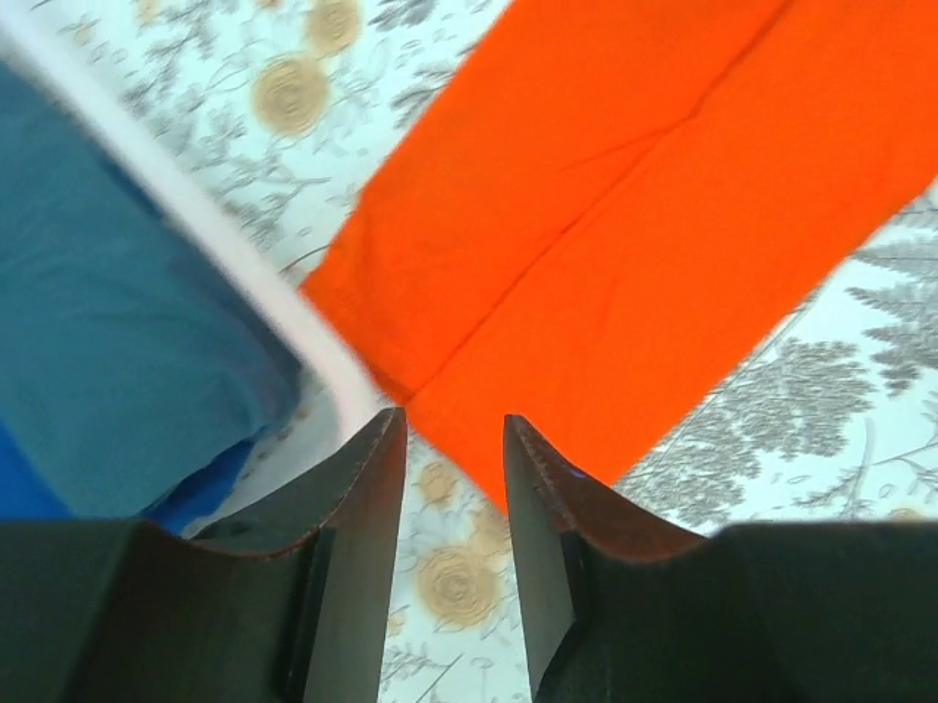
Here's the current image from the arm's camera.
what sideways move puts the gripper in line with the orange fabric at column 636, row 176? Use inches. 3.3 to the right
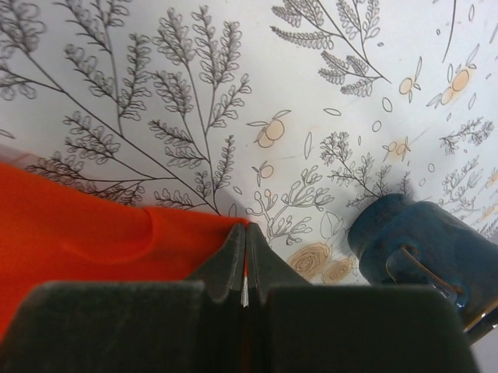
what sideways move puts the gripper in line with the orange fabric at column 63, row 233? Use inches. 2.5 to the left
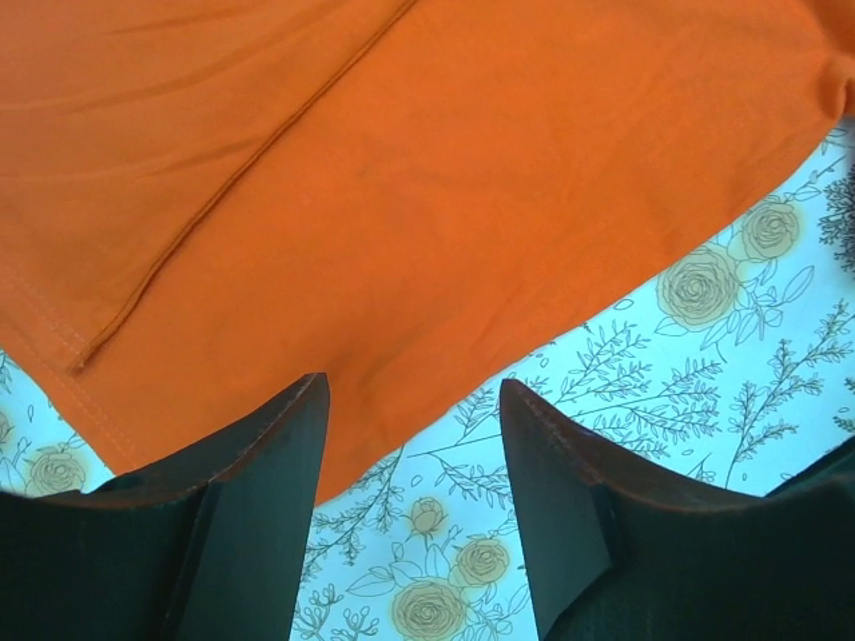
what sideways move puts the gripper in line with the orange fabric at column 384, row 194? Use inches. 0.6 to the left
